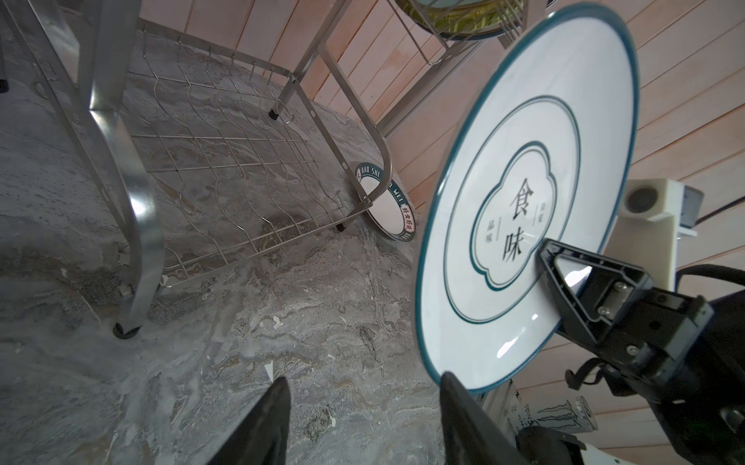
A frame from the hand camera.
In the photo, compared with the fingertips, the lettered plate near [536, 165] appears higher.
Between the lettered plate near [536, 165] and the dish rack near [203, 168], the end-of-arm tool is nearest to the lettered plate.
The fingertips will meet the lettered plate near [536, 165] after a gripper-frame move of 0.104 m right, 0.055 m up and 0.095 m forward.
